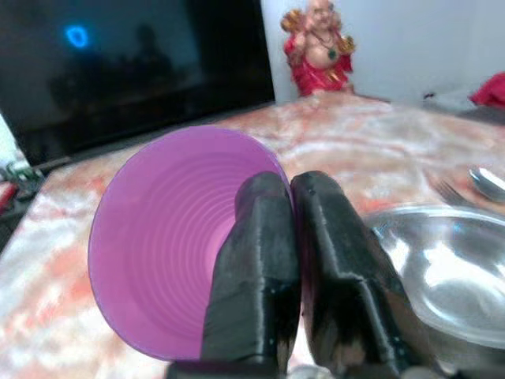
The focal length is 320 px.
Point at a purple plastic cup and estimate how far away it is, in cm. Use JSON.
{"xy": [163, 221], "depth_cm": 13.4}
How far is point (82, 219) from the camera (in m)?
0.556
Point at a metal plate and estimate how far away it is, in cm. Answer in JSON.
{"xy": [446, 252], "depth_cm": 27.4}
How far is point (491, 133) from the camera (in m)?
0.557
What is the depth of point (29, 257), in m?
0.475
